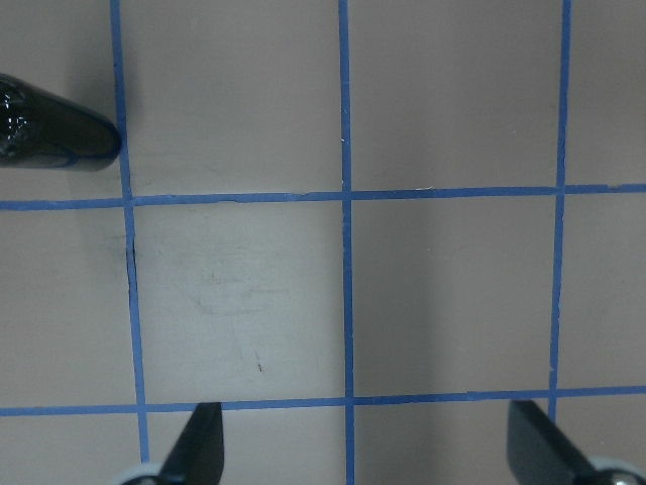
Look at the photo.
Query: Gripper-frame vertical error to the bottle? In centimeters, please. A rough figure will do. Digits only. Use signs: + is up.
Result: +12
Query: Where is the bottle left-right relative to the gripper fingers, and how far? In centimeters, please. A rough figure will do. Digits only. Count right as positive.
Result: -23
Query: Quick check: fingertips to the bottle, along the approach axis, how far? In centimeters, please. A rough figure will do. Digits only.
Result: 22
